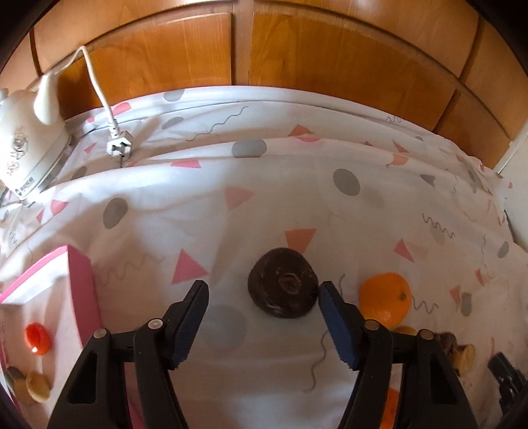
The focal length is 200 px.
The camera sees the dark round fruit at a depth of 4 inches.
